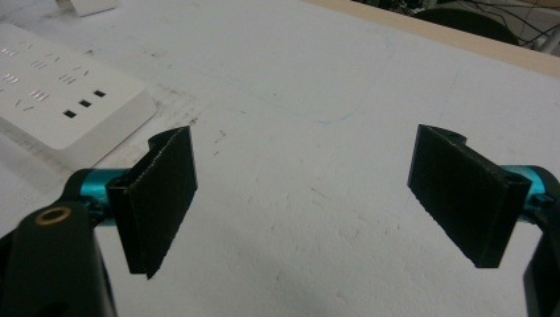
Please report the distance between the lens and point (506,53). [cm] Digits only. 33.0
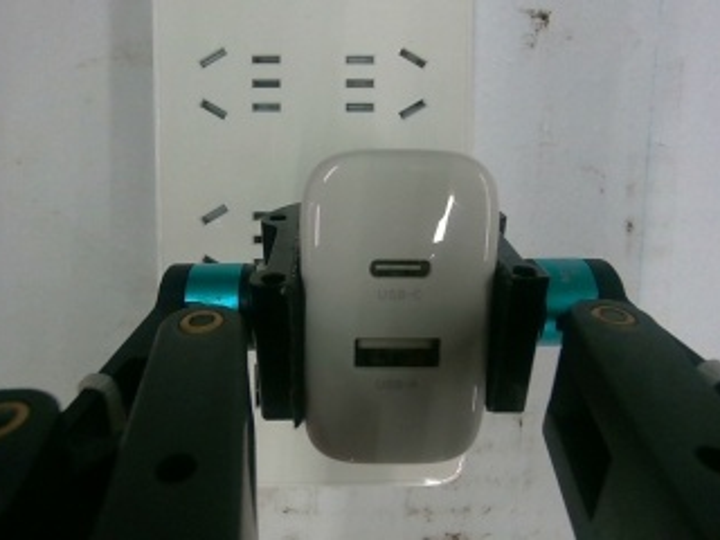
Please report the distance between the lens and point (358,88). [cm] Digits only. 13.2
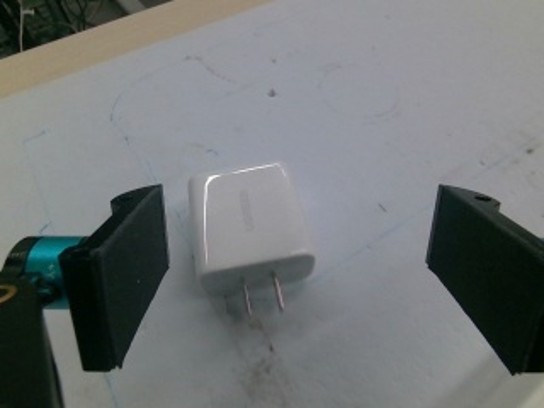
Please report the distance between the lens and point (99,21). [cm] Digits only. 146.5
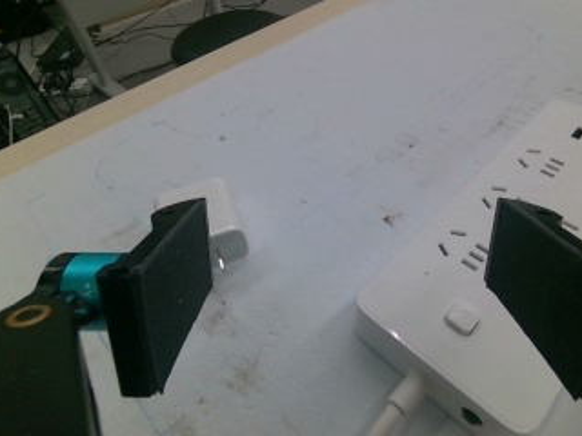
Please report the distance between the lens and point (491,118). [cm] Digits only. 30.1
